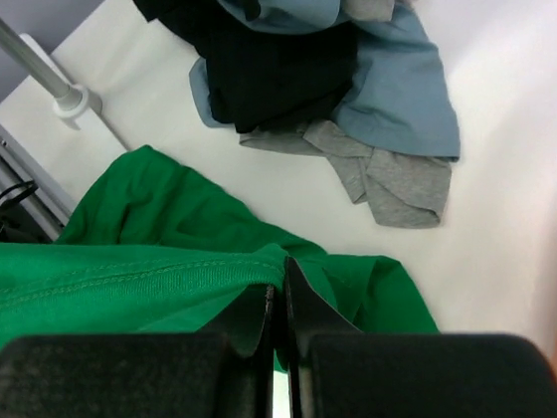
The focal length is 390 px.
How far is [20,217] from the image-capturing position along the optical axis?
0.50 metres

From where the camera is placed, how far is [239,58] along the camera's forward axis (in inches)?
16.74

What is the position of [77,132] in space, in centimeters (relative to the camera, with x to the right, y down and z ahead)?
(-27.9, -10.5, 54.3)

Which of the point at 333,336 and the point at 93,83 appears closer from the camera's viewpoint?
the point at 333,336

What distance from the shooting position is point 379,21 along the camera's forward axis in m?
0.41

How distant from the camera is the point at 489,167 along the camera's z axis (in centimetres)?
39.1

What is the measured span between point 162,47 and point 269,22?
24.7cm

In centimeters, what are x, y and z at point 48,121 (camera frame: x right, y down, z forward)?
(-33.3, -12.6, 56.6)

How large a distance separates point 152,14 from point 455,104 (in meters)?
0.32

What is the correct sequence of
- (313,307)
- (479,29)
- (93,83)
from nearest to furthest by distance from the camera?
1. (313,307)
2. (479,29)
3. (93,83)

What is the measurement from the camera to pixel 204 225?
1.369 ft

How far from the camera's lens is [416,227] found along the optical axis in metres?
0.39

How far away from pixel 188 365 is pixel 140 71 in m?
0.59

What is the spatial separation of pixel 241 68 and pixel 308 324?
0.39 metres

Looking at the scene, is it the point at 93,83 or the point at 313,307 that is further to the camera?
the point at 93,83

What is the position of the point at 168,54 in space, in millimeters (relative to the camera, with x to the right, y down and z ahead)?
(-155, -219, 554)

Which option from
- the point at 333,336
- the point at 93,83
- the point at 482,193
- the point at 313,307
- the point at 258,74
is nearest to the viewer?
the point at 333,336

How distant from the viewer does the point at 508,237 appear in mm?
363

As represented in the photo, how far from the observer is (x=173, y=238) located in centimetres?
41.6

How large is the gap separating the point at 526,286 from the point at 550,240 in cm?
5.0

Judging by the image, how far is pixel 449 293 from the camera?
0.36 metres

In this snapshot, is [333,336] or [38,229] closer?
[333,336]

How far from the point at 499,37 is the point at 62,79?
57.3 cm
